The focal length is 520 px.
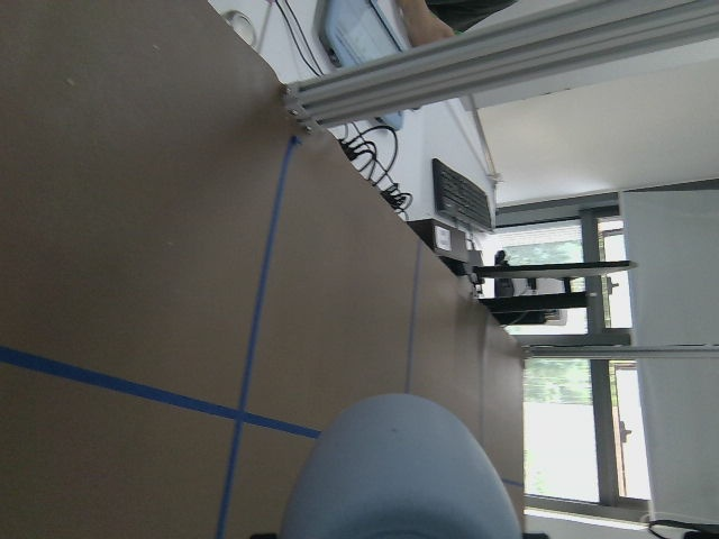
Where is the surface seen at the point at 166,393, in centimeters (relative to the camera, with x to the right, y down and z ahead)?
(-17.4, 11.0, 47.2)

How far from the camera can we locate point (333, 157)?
73.9cm

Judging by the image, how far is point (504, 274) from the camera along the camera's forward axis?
1.206 metres

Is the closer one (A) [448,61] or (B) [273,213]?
(A) [448,61]

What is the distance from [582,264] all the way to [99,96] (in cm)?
95.5

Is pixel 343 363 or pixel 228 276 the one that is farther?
pixel 343 363

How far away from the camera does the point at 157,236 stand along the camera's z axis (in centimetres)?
47.4

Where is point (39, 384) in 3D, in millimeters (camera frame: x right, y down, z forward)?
(-232, 82, 377)

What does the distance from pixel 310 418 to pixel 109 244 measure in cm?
33.5

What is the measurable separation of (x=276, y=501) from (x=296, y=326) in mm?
199

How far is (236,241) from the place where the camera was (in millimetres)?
561

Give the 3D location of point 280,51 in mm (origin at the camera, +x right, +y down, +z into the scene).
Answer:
(-127, -353, 834)

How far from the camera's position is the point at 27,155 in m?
0.381

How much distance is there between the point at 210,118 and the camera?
1.774 ft

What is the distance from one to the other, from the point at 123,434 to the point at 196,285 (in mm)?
148

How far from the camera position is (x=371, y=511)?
143 millimetres

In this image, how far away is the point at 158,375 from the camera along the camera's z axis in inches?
18.35

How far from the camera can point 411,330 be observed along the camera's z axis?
92.0 cm

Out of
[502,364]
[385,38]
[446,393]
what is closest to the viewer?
[446,393]

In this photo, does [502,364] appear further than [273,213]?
Yes

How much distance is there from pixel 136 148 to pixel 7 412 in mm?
235

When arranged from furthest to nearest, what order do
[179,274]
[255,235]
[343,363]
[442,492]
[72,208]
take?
[343,363] → [255,235] → [179,274] → [72,208] → [442,492]

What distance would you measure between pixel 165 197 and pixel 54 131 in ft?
0.355
